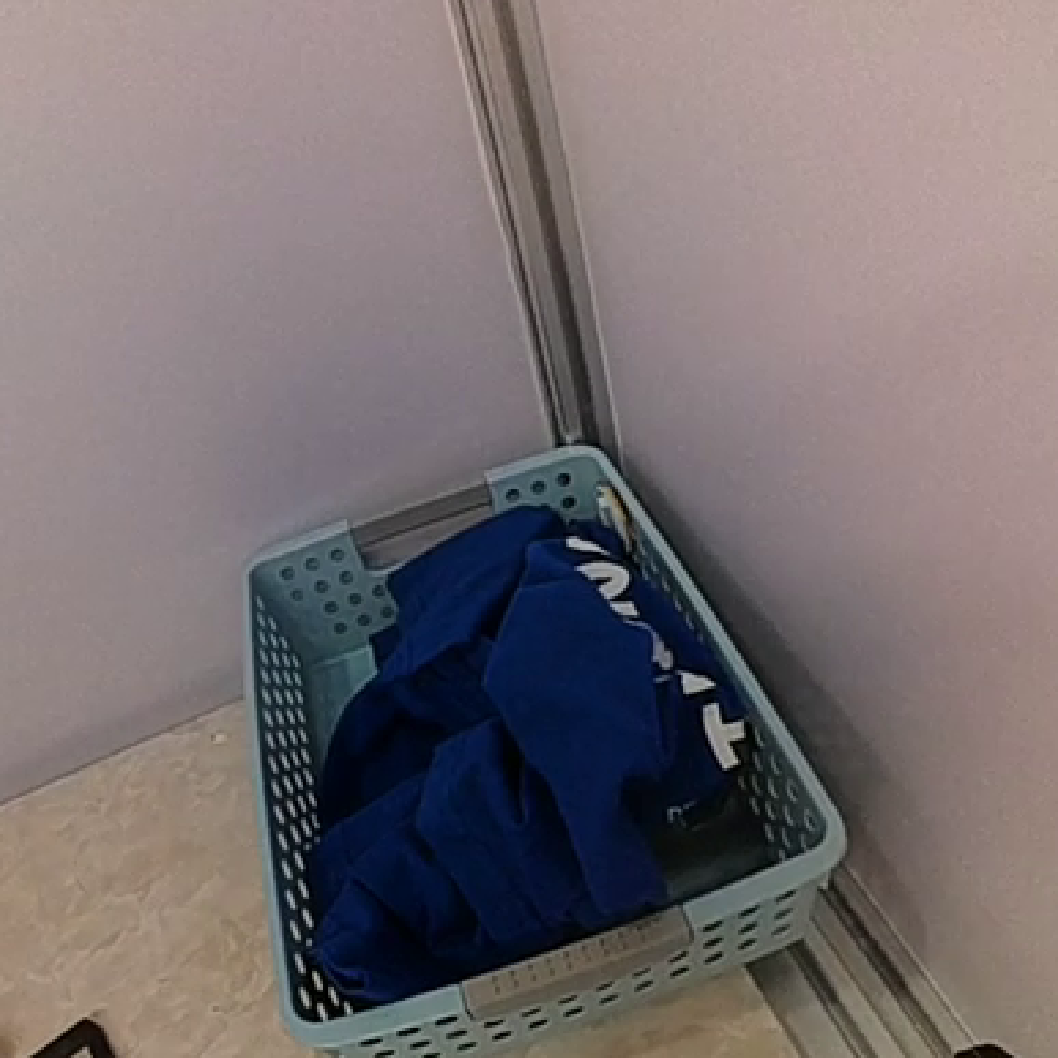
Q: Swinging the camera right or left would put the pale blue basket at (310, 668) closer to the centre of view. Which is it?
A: left
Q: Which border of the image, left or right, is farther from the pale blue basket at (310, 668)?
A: right
